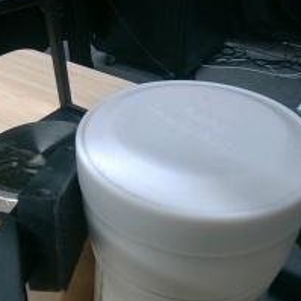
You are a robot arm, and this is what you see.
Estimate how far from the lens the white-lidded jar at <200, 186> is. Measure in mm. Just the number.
64
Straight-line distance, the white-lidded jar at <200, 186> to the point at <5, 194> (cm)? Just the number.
9.1
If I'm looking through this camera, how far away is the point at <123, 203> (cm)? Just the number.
6.3
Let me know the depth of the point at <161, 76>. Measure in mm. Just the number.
1573
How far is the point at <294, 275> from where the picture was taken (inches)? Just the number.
8.8
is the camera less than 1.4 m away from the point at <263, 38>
no
